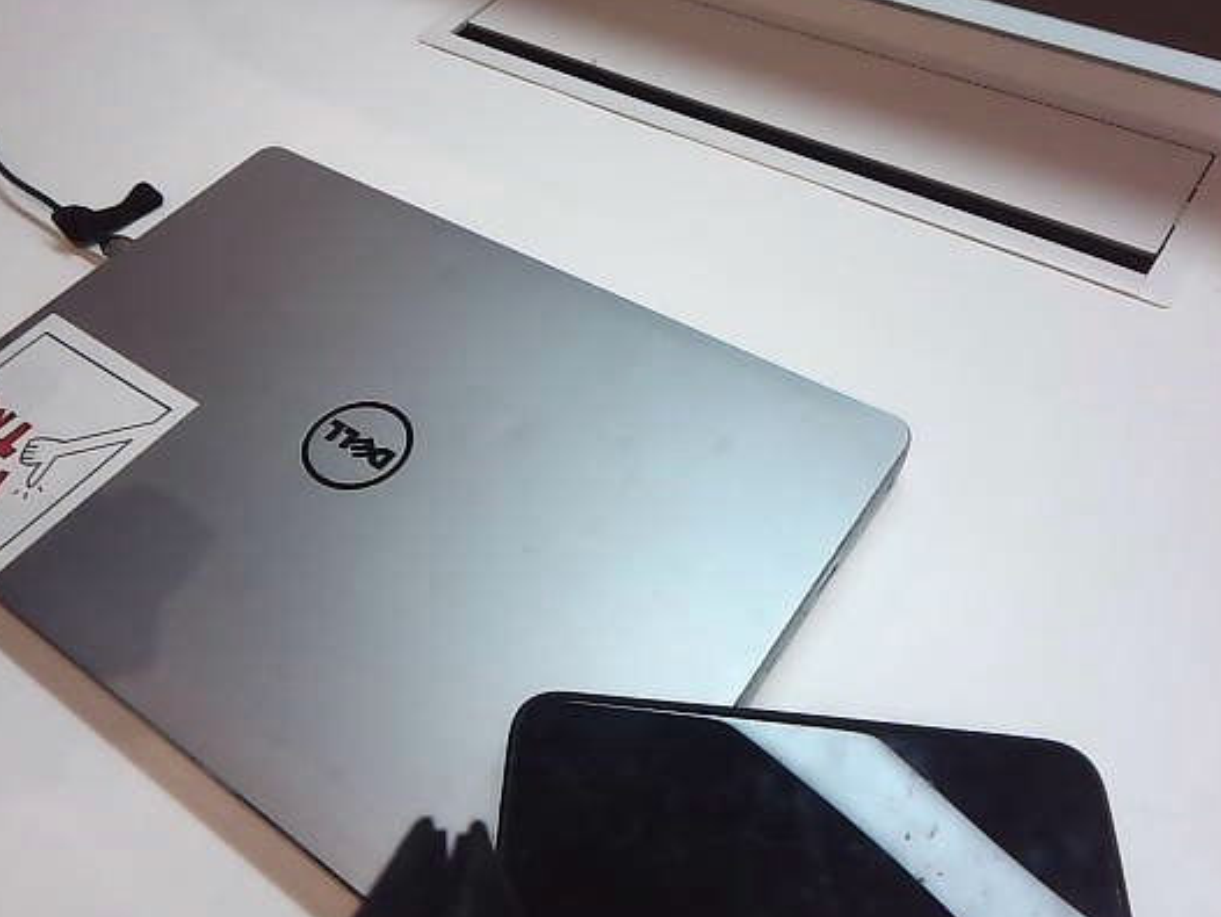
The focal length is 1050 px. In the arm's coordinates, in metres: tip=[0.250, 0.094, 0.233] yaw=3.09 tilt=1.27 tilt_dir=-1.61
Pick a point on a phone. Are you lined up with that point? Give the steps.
Phone: pixel (820, 855)
Spot straight below the gripper: below the picture
Offset right in the picture ≈ 0.070 m
Offset up in the picture ≈ 0.070 m
Picture right, in the arm's axes = (cos(yaw), sin(yaw)) = (cos(3.09), sin(3.09)) = (-0.999, 0.052)
Picture up, in the arm's axes = (-sin(yaw), cos(yaw)) = (-0.052, -0.999)
Move = offset right · picture right + offset up · picture up = 0.070 · (-0.999, 0.052) + 0.070 · (-0.052, -0.999) = (-0.074, -0.066) m
New position = tip + move = (0.250, 0.094) + (-0.074, -0.066) = (0.176, 0.028) m
Length of the move = √((-0.074)² + (-0.066)²) = 0.099 m
Lined up (within 0.02 m)? 0.099 ≥ 0.02, so no
